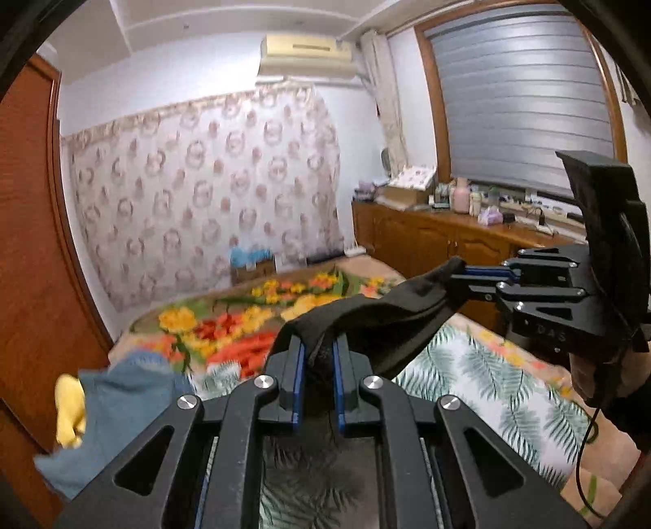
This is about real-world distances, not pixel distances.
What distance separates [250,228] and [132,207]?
3.125ft

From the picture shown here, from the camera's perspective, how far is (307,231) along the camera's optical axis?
2.018 m

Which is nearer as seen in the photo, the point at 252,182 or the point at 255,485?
the point at 255,485

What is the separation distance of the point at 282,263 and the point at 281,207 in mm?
453

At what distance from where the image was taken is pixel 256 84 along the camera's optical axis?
1474mm

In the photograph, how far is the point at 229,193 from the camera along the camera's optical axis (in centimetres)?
170.5

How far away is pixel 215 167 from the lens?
5.244ft

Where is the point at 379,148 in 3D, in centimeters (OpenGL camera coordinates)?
(54.8, 112.8, -203.3)

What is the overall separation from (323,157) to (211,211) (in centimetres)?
96.3

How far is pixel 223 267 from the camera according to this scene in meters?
1.850

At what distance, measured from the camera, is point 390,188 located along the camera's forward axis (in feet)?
5.674

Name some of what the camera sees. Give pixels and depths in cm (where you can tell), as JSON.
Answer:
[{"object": "palm-leaf bedsheet", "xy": [488, 374], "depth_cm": 31.7}, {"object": "black fabric pants", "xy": [379, 322]}]

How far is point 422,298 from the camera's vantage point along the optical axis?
0.552 feet

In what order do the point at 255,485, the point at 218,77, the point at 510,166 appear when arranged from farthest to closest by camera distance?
the point at 218,77 > the point at 510,166 > the point at 255,485

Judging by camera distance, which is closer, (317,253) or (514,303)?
(514,303)

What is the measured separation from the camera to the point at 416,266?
5.422 ft

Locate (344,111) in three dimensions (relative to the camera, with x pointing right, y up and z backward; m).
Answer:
(0.218, 1.371, -1.818)

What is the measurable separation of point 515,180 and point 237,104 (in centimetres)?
198.3
